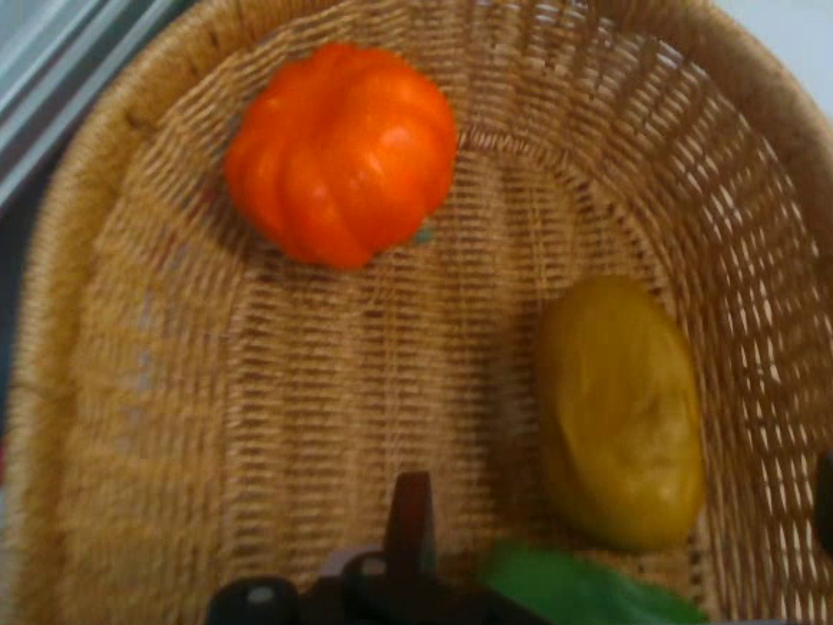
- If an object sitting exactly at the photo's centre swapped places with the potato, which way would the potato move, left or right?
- left
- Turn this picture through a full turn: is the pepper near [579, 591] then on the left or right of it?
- right
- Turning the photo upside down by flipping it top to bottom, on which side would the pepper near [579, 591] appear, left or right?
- right
